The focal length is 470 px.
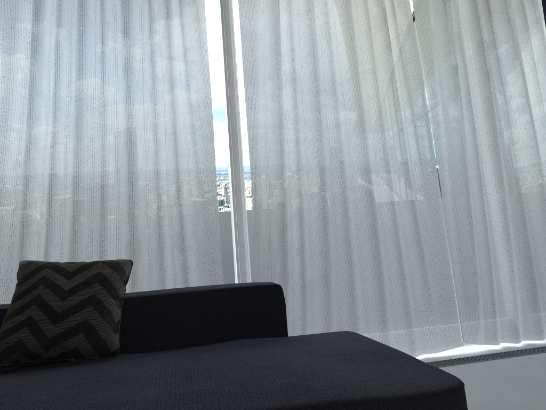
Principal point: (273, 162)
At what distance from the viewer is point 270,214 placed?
2.56 m

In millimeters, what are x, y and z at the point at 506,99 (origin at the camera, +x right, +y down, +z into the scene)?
(1501, -406, 3024)

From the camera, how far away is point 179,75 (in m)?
2.67

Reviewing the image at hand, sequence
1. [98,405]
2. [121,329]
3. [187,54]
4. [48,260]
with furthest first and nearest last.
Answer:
[187,54]
[48,260]
[121,329]
[98,405]

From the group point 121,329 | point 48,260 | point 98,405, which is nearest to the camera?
point 98,405

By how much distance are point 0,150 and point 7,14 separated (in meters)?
0.75

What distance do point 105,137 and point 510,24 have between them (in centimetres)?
260

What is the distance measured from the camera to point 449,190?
2806mm

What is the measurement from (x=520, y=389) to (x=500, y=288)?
2.98ft

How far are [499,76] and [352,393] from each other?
253cm

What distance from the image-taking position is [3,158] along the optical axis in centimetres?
238

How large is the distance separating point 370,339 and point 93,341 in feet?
3.06

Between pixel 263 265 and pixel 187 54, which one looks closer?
pixel 263 265

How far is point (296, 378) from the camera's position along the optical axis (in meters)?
1.16

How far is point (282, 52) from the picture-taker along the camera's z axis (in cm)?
278

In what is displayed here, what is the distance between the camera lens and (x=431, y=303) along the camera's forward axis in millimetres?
2587

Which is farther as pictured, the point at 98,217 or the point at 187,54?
the point at 187,54

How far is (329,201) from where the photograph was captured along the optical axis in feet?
8.57

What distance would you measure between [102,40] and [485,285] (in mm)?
2561

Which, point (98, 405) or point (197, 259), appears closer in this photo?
point (98, 405)

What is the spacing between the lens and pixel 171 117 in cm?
256

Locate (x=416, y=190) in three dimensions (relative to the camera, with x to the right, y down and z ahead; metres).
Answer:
(0.84, 0.16, 2.76)

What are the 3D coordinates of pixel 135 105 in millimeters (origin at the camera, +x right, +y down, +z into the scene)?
(-745, -310, 2547)
